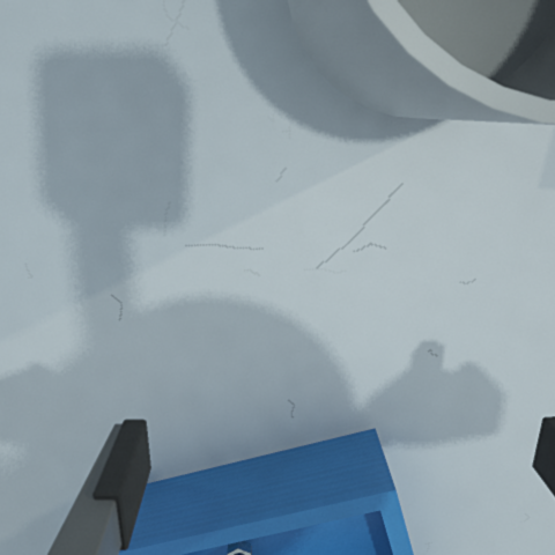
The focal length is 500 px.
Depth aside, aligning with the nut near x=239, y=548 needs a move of 2.7 cm left and 9.4 cm down.
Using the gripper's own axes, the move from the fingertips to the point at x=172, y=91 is 4.6 cm left, 7.9 cm up and 6.6 cm forward.
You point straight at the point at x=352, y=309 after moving 1.3 cm right and 0.7 cm up.
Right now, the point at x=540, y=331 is 10.1 cm from the gripper tips.
